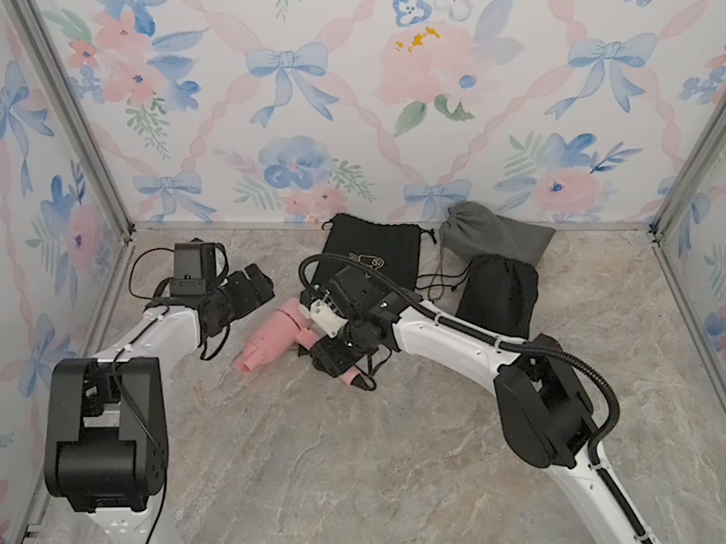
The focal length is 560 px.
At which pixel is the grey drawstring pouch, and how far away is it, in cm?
(470, 229), 112.7 cm
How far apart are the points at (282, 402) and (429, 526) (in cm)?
31.0
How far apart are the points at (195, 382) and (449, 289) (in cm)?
51.3
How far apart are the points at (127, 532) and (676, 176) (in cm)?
117.1
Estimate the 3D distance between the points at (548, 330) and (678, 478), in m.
0.319
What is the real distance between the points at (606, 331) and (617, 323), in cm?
2.9
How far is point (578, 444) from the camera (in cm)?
64.2
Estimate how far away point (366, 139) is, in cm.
109.8
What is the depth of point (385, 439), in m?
0.928
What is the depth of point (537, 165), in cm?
115.2
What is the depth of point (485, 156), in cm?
113.1
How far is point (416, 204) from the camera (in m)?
1.223
